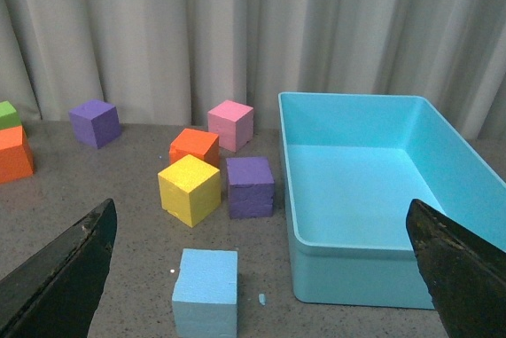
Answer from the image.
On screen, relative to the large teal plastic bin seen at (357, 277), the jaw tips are higher.
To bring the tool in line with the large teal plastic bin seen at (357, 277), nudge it right.
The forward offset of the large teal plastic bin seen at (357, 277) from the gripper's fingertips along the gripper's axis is 5.6 in.
